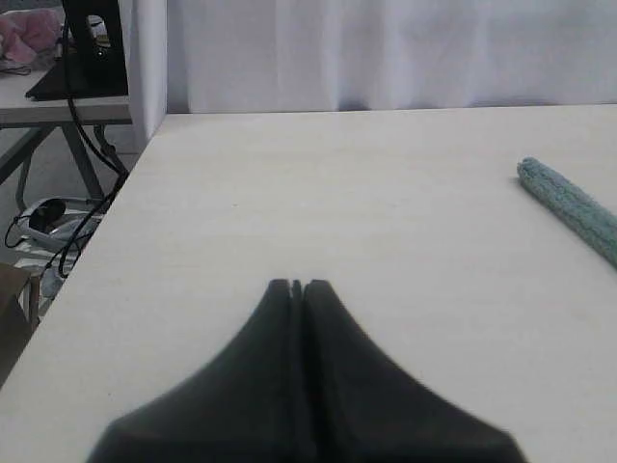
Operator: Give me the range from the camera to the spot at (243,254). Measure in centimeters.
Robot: 42.3 centimeters
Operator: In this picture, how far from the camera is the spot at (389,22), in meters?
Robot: 0.604 meters
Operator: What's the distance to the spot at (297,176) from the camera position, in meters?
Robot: 0.533 meters
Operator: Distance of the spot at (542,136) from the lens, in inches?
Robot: 23.1 inches
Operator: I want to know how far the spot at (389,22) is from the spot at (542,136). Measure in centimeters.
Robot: 23.5 centimeters
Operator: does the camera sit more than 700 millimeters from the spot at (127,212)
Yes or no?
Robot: No
